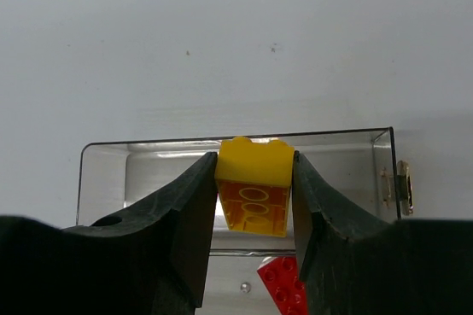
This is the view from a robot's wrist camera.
Which is it in the photo: is the yellow studded plastic brick at (253, 170) up or down from the red lego at (277, 272)? Answer: up
Hey, the gripper's getting a bit close to the red lego at (277, 272) — which way should it scoot sideways to line up? Answer: right
Would getting the red lego at (277, 272) to the yellow studded plastic brick at (253, 170) involve moving it closer to the camera or farther from the camera? Answer: closer
